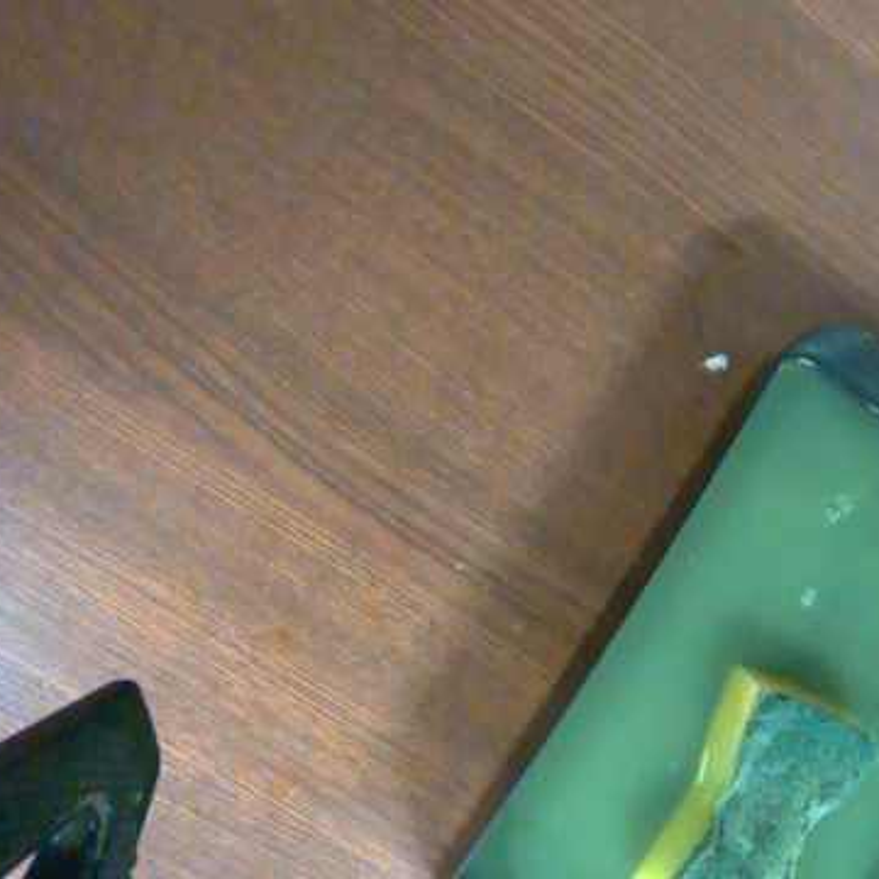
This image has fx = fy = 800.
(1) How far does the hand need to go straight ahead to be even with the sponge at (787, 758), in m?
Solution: 0.14 metres
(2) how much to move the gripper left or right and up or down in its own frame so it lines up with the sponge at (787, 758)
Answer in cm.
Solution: Right 9 centimetres, down 16 centimetres
